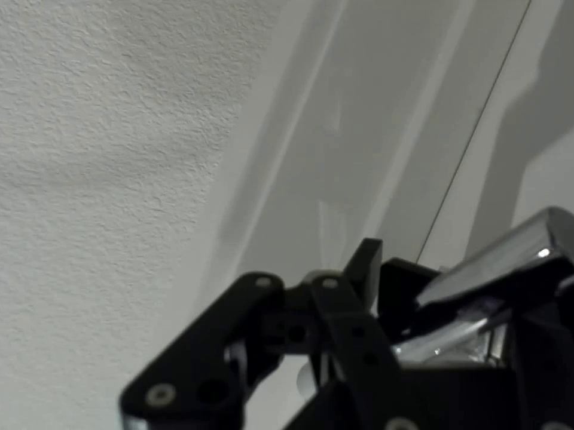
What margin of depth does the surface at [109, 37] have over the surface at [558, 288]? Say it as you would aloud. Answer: Eight inches.
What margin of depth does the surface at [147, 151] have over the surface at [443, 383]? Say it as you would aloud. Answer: Nine inches.
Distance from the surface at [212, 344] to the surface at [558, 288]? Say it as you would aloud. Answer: Three inches.
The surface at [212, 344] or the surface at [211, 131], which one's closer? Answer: The surface at [212, 344].
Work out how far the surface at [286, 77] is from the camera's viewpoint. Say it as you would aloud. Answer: Thirteen inches.
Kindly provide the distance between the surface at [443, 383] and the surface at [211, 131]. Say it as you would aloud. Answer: Eleven inches.
